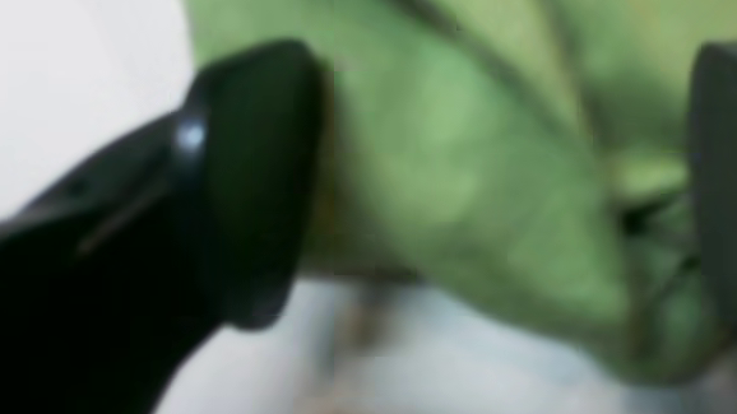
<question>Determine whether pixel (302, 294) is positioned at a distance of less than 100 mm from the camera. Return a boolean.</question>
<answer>false</answer>
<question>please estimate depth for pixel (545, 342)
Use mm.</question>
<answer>157 mm</answer>
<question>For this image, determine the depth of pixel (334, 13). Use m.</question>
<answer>0.134 m</answer>
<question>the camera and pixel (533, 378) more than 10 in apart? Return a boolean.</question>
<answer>false</answer>
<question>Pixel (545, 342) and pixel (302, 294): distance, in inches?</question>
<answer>2.2 in</answer>
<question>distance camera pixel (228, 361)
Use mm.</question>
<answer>141 mm</answer>
